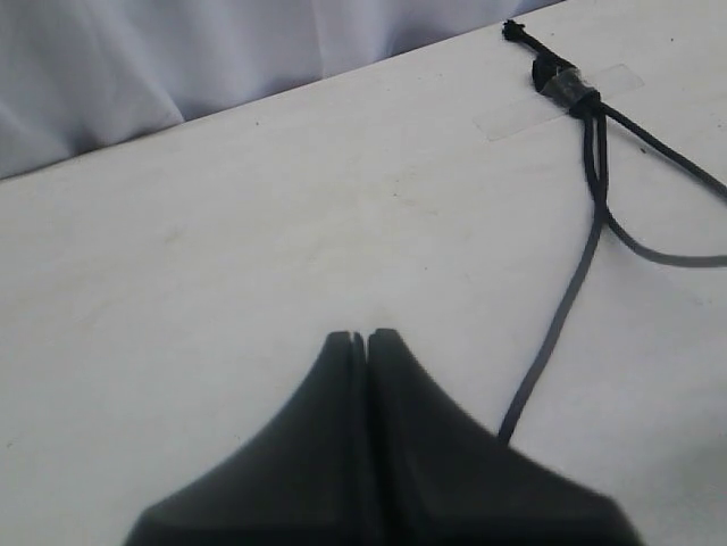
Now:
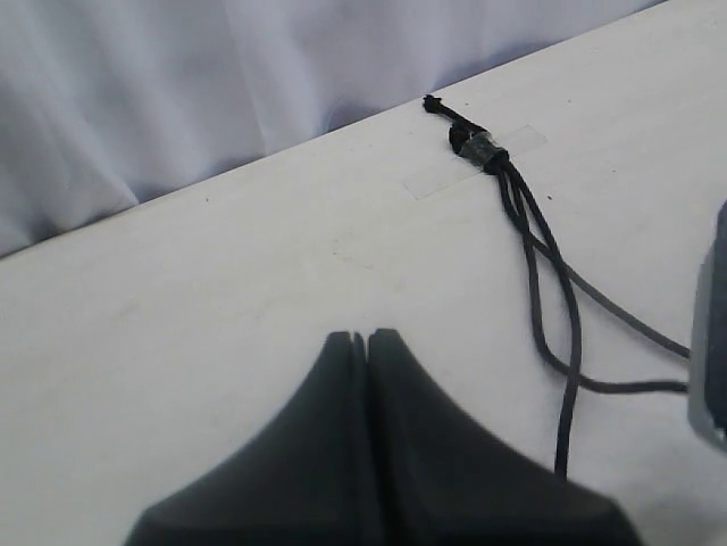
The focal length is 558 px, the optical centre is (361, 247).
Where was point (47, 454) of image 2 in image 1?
[86, 382]
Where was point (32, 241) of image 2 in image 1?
[71, 154]
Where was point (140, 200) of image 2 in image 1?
[185, 118]
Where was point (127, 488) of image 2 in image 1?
[168, 427]
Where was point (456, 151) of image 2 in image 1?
[537, 88]
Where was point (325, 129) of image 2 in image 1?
[391, 51]
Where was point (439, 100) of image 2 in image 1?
[521, 27]
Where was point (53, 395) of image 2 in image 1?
[93, 321]
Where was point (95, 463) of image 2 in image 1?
[136, 397]
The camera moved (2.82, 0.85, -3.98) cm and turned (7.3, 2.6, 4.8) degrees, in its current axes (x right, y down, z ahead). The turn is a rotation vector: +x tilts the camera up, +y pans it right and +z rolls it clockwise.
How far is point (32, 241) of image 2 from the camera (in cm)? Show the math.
Match in image 1: (71, 154)
Lens distortion: small
With the camera's turn undone = (71, 154) rotated by (-7.3, -2.6, -4.8) degrees = (37, 250)
Parallax in y = 250 - 241 = 9 px, too small to triangulate
Depth by eye: about 52.9 cm
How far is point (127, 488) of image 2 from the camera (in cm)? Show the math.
Match in image 1: (168, 427)
Lens distortion: small
With the camera's turn undone = (168, 427) rotated by (-7.3, -2.6, -4.8) degrees = (148, 531)
Parallax in y = 531 - 488 = 43 px
Pixels from centre = 531 - 247 = 284 px
Depth = (focal length * move down - pixels from centre * move ahead) / parallax = (558 * 0.85 - 284 * (-3.98)) / 43 = (474.3 - (-1130.32)) / 43 = 1604.62 / 43 = 37.3 cm
